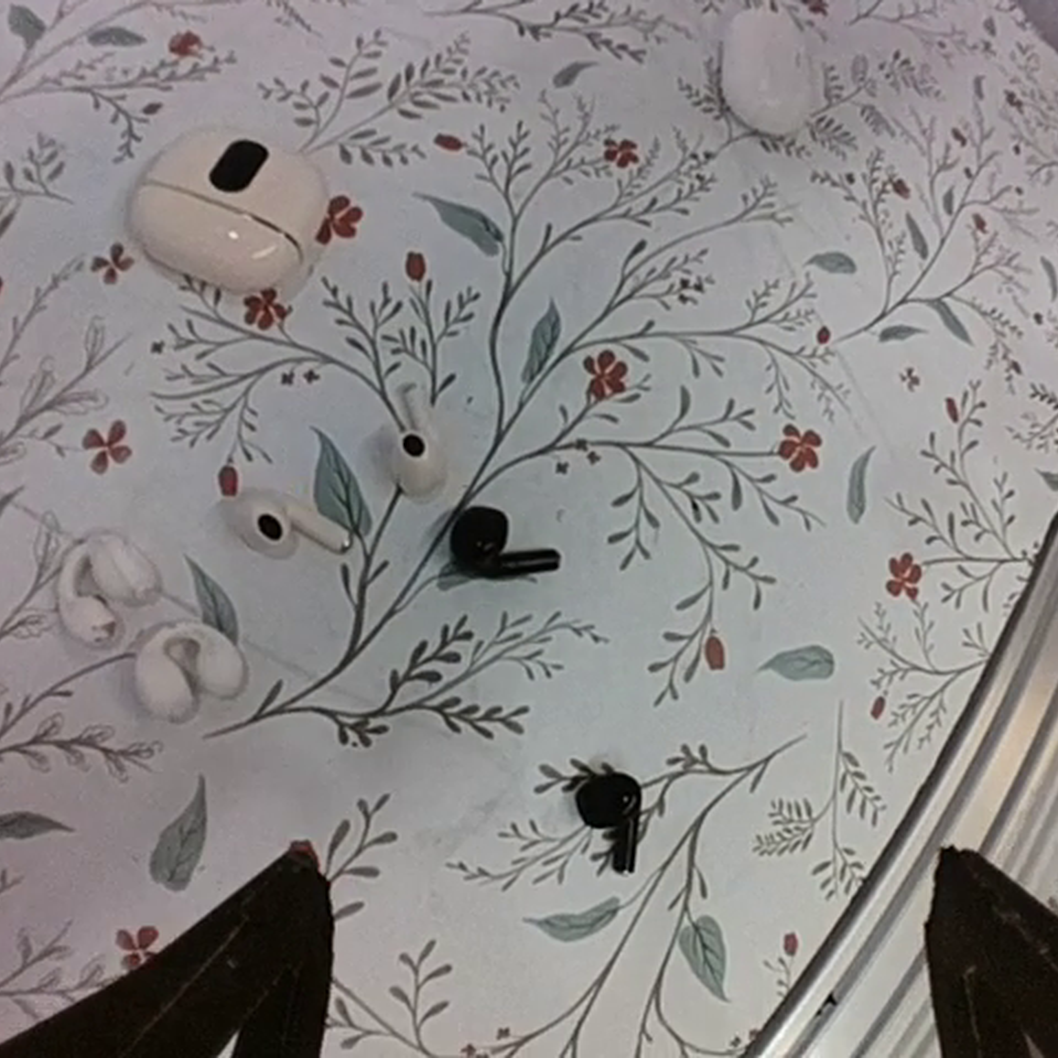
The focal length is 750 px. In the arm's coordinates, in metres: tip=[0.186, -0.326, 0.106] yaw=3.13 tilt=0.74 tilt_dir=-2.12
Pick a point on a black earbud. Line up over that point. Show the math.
Black earbud: pixel (481, 530)
Spot straight below the gripper: (463, 777)
Error right in the picture ≈ 0.003 m
Error up in the picture ≈ 0.066 m
Picture right, in the arm's axes = (cos(yaw), sin(yaw)) = (cos(3.13), sin(3.13)) = (-1.000, 0.012)
Picture up, in the arm's axes = (-sin(yaw), cos(yaw)) = (-0.012, -1.000)
Move = error right × picture right + error up × picture up = 0.003 × (-1.000, 0.012) + 0.066 × (-0.012, -1.000) = (-0.004, -0.066) m
Goal = tip + move = (0.186, -0.326) + (-0.004, -0.066) = (0.182, -0.392) m
Distance to move = √((-0.004)² + (-0.066)²) = 0.066 m
Lined up to begin with (within 0.02 m)? 0.066 ≥ 0.02, so no
